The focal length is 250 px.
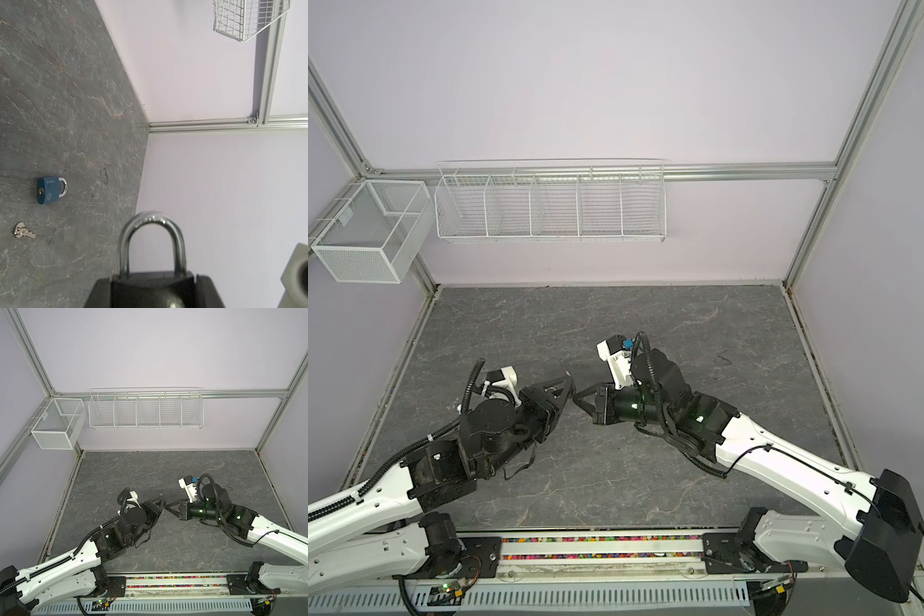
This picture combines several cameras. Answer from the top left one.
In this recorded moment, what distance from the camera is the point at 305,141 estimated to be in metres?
0.806

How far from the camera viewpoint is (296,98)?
29.75 inches

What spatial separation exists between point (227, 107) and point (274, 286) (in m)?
0.508

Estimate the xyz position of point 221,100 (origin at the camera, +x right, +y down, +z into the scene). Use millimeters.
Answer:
(220, -164, 821)

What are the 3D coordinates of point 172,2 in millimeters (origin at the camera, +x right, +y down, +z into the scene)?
(43, -325, 572)

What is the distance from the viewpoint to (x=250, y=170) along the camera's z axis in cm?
80.7

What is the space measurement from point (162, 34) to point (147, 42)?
45 millimetres

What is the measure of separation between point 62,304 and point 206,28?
63.7cm

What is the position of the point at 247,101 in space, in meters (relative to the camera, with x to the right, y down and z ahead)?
(0.298, -0.159, 0.806)

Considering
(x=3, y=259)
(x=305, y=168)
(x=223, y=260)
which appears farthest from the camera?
(x=305, y=168)

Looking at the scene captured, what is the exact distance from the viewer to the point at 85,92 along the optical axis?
19.96 inches

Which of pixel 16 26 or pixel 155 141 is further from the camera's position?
pixel 155 141

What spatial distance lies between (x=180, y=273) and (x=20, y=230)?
12.65 inches

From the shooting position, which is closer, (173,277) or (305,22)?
(173,277)

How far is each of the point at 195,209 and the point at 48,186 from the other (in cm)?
51.4

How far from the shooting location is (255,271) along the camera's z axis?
683mm

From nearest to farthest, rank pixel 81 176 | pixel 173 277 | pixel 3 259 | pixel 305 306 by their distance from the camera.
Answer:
pixel 173 277 < pixel 305 306 < pixel 3 259 < pixel 81 176

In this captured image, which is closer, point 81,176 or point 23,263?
point 23,263

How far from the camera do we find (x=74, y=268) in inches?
18.32

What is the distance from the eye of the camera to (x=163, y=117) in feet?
3.058

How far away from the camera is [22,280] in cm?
34.8

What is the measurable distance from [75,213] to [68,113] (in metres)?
0.176

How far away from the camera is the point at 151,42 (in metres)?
0.666
